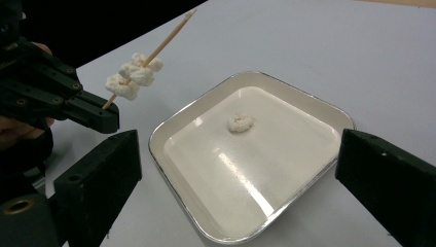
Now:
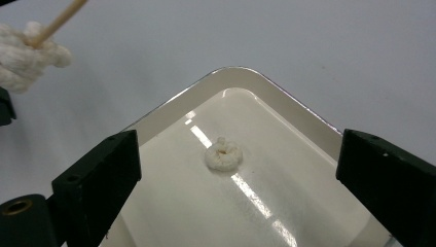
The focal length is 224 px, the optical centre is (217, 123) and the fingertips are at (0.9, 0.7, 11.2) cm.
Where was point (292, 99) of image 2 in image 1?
[290, 87]
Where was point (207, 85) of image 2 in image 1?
[228, 86]
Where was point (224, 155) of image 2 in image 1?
[240, 121]
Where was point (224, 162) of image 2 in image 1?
[239, 124]
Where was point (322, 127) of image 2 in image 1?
[314, 102]
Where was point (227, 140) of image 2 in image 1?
[242, 113]
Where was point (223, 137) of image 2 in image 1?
[239, 111]
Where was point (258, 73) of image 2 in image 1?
[263, 74]
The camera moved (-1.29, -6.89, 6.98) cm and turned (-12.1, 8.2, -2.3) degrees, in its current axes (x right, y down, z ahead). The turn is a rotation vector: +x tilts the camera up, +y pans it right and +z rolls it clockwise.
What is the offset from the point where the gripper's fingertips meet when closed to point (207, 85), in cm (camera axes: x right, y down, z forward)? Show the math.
In image 1: (228, 86)
Lens distortion: small
Corrected for the turn = (228, 86) rotated by (12.1, -8.2, 2.3) degrees = (198, 34)
Parallax in y = 34 - 85 = -51 px
Pixels from centre = 34 - 123 = -89 px
Depth = (focal length * move down - pixels from centre * move ahead) / parallax = (224 * (-6.89) - (-89) * 6.98) / (-51) = (-1543.36 - (-621.22)) / (-51) = -922.14 / (-51) = 18.1 cm
Right of the camera = (x - centre x) * depth / focal length = (207 - 217) * 18.1 / 224 = -0.8 cm
Down from the camera = (y - centre y) * depth / focal length = (85 - 123) * 18.1 / 224 = -3.1 cm
Offset = (right, down, depth) - fingertips = (-0.8, -3.1, 18.1) - (0.9, 0.7, 11.2) = (-1.7, -3.8, 6.9) cm
Would closing now pinch that exact spot? no
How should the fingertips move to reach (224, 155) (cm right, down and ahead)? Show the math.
In image 1: (240, 121)
Lens distortion: small
Corrected for the turn = (240, 121) rotated by (12.1, -8.2, 2.3) degrees = (209, 73)
Parallax in y = 73 - 155 = -82 px
Pixels from centre = 73 - 123 = -50 px
Depth = (focal length * move down - pixels from centre * move ahead) / parallax = (224 * (-6.89) - (-50) * 6.98) / (-82) = (-1543.36 - (-349)) / (-82) = -1194.36 / (-82) = 14.6 cm
Right of the camera = (x - centre x) * depth / focal length = (224 - 217) * 14.6 / 224 = 0.5 cm
Down from the camera = (y - centre y) * depth / focal length = (155 - 123) * 14.6 / 224 = 2.1 cm
Offset = (right, down, depth) - fingertips = (0.5, 2.1, 14.6) - (0.9, 0.7, 11.2) = (-0.4, 1.4, 3.4) cm
Would closing now pinch that exact spot? no
